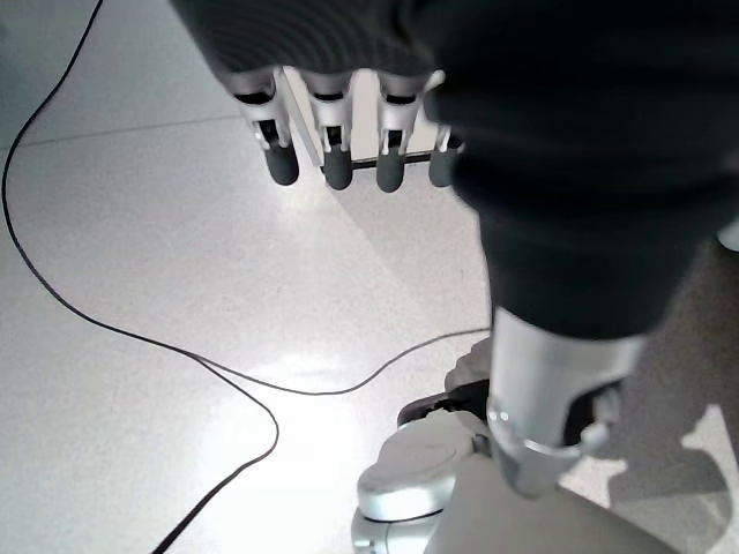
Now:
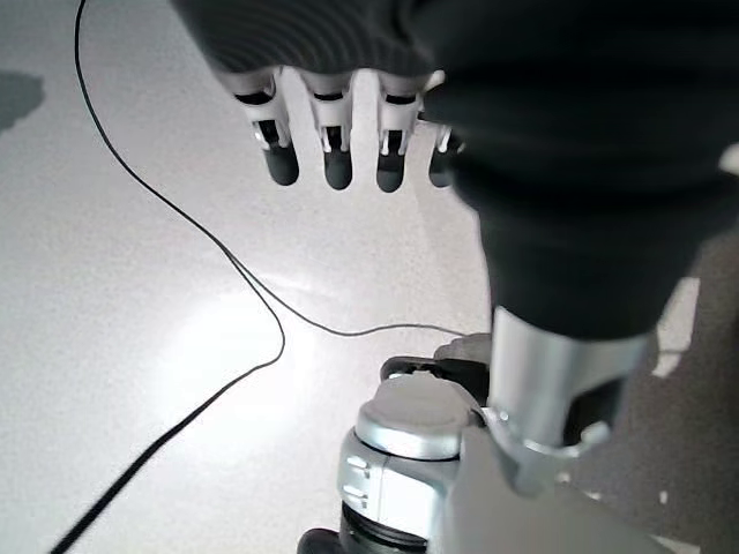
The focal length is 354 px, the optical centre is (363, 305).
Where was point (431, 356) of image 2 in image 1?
[442, 389]
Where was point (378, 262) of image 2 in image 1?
[355, 316]
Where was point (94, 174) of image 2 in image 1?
[55, 336]
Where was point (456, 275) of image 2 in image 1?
[436, 299]
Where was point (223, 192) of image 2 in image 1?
[184, 305]
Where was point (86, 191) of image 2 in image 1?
[51, 354]
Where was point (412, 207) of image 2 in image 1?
[368, 251]
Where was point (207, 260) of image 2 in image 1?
[188, 378]
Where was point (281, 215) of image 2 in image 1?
[246, 306]
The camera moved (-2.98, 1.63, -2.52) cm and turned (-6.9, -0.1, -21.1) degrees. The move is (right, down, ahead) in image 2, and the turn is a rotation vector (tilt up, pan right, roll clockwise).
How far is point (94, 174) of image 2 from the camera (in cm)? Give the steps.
Same point in image 1: (55, 336)
Lens distortion: small
Without the rotation = (55, 336) rotated by (6.9, 0.1, 21.1) degrees = (69, 180)
Shift in x = 69 - 94 = -25 px
Pixels from centre = 69 - 363 = -294 px
Depth = (focal length · move right - pixels from centre · move ahead) / shift = (354 · (-2.98) - (-294) · (-2.52)) / (-25) = (-1054.92 - 740.88) / (-25) = -1795.8 / (-25) = 71.8 cm
